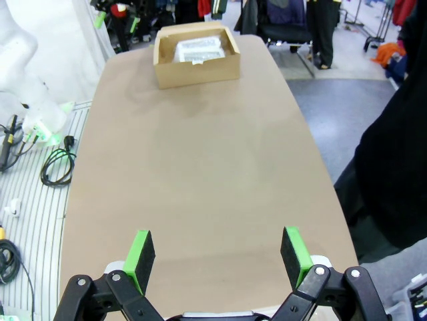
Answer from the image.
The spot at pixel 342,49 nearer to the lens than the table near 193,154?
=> No
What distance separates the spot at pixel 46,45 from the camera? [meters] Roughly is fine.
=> About 1.39 meters
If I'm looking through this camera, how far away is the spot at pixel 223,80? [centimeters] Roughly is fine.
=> About 69 centimeters
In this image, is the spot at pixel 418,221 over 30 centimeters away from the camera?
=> Yes
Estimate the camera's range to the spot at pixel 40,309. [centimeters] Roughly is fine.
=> About 46 centimeters
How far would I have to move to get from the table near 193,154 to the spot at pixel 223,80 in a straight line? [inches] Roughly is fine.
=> About 11 inches
